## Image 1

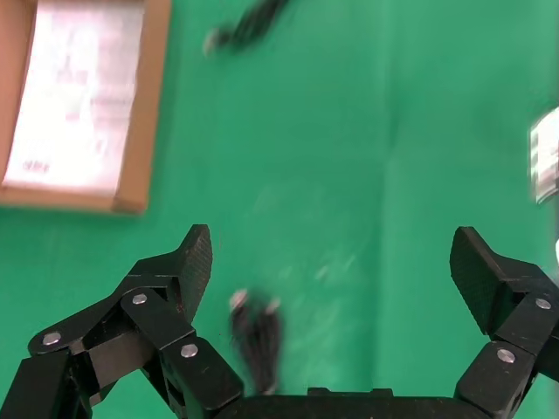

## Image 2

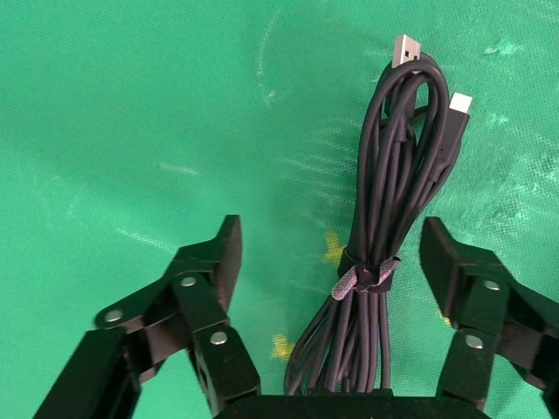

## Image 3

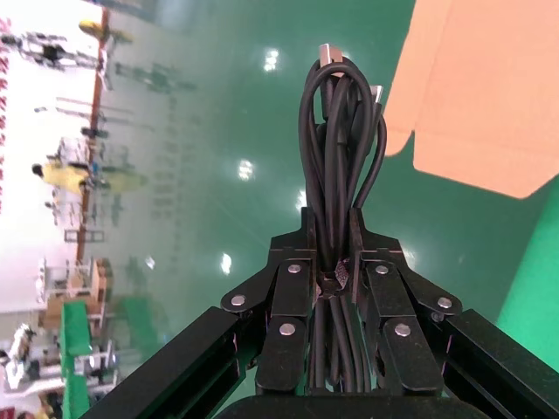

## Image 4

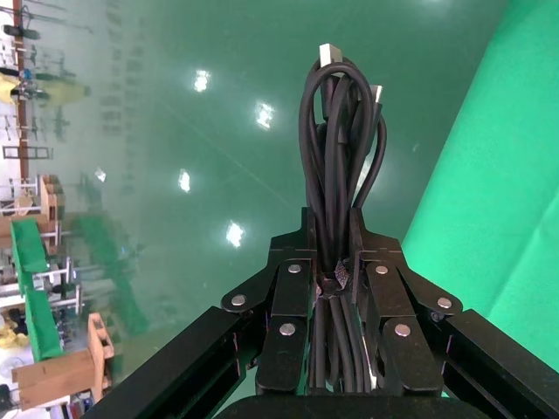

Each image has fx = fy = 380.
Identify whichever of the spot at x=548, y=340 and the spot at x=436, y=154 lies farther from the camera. spot at x=436, y=154
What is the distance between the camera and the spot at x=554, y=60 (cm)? 29.7
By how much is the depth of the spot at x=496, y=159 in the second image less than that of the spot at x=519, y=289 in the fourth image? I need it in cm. 17.5
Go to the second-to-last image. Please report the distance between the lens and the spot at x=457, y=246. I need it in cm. 43.8
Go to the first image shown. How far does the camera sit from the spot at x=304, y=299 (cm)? 35.2
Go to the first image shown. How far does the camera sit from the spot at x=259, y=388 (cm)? 34.9
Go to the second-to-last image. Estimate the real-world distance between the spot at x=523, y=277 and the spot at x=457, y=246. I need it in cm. 8.1
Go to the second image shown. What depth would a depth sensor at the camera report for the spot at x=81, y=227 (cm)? 20.9
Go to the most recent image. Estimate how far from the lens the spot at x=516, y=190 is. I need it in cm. 33.1
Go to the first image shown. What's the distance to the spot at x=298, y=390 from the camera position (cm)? 34.2
